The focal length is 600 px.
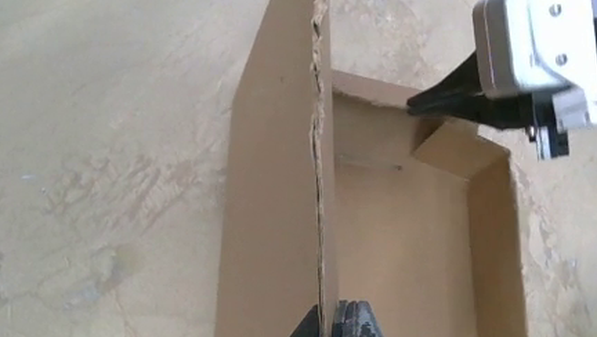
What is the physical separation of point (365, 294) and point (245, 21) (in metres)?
0.24

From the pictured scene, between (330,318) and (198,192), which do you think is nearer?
(330,318)

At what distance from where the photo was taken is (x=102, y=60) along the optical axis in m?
0.44

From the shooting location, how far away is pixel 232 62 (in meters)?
0.48

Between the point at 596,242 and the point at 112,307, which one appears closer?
the point at 112,307

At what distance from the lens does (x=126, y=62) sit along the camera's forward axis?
1.464ft

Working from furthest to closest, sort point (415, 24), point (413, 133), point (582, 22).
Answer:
point (415, 24)
point (413, 133)
point (582, 22)

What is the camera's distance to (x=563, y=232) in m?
0.53

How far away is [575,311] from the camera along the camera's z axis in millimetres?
494

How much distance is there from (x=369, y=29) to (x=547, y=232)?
246 mm

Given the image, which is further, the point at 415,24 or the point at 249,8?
the point at 415,24

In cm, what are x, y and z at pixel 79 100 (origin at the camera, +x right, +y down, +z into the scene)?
(-14.5, -4.5, 42.3)

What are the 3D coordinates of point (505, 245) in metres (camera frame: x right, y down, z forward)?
(0.158, 0.059, 0.437)

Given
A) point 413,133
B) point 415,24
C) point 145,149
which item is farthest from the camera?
point 415,24

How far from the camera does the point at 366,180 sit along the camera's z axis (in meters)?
0.46

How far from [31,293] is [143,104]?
147 millimetres

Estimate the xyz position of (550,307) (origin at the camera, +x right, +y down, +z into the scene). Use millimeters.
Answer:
(219, 120, 486)

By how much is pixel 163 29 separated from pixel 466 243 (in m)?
0.29

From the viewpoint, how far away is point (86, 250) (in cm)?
38.5

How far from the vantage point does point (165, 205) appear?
413mm

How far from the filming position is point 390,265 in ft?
1.44

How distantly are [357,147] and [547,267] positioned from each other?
8.18 inches

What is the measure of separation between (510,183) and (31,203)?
13.22 inches
